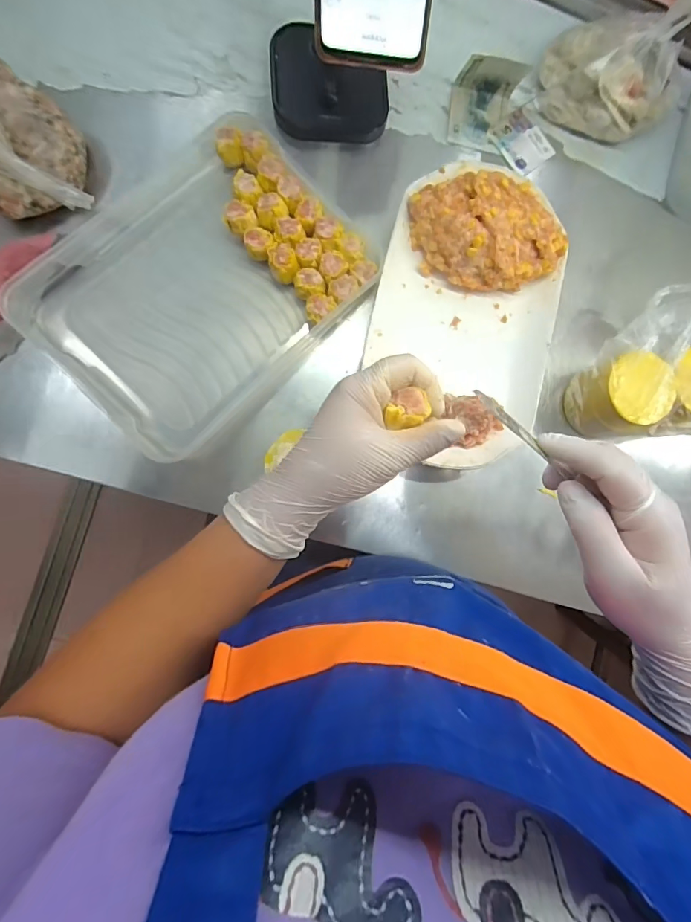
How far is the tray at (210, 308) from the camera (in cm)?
44.0
